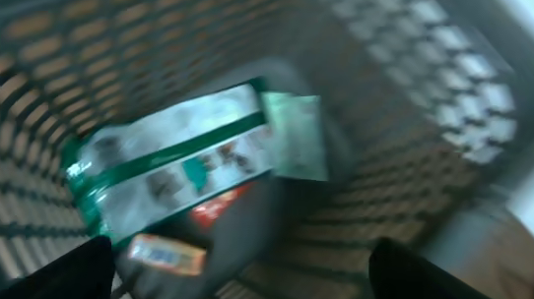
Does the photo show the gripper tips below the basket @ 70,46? Yes.
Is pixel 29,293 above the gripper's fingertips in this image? No.
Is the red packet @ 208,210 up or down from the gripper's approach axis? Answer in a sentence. In the tool frame, pointing straight at the red packet @ 208,210 requires the gripper to move down.
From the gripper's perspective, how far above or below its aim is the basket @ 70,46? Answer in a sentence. The gripper's vertical error to the basket @ 70,46, expressed in its own frame, is 0.030 m up.
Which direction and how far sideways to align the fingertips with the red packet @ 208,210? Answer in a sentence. Relative to the jaws, the side-to-side position of the red packet @ 208,210 is 0.039 m left.
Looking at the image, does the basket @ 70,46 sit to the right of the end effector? no
